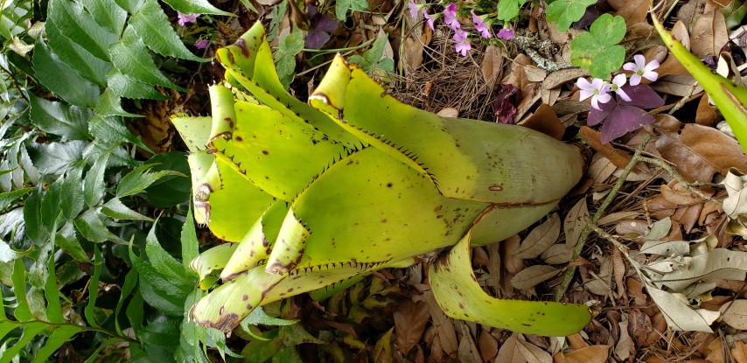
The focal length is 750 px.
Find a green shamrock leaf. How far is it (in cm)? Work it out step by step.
Location: (600, 46)
Edge pixels: (587, 68), (618, 17)
Apparent size = √((618 − 587)² + (68 − 17)²) = 60 px
True size ≈ 4.8 cm
Distance from the camera = focal length × true size ÷ apparent size = 750 × 4.8 ÷ 60 = 60.0 cm
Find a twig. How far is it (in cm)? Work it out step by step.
Location: (597, 217)
Edge pixels: (555, 299), (646, 135)
Apparent size = √((646 − 555)² + (299 − 135)²) = 188 px
True size ≈ 16.1 cm
Distance from the camera = focal length × true size ÷ apparent size = 750 × 16.1 ÷ 188 = 64.2 cm
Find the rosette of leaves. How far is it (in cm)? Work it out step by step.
Location: (358, 191)
Edge pixels: (190, 164), (536, 219)
Apparent size = √((536 − 190)² + (219 − 164)²) = 350 px
True size ≈ 24.3 cm
Distance from the camera = focal length × true size ÷ apparent size = 750 × 24.3 ÷ 350 = 52.1 cm
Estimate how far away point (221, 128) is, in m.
0.44
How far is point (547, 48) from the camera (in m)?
0.67
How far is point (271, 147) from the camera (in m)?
0.50
